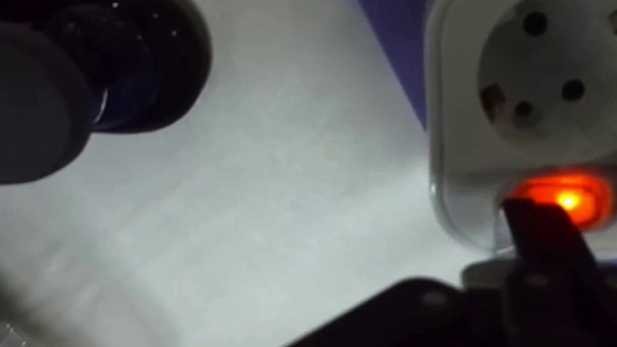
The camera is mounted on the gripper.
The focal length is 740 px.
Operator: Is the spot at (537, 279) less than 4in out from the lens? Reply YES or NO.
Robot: NO
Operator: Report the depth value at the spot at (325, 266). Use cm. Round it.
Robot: I'd estimate 22cm.
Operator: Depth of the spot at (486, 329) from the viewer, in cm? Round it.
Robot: Roughly 12cm.
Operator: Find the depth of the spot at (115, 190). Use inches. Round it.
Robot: 9in or so.
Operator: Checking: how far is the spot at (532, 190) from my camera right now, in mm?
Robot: Close to 163mm.
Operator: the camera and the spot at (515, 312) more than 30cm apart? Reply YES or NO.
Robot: NO
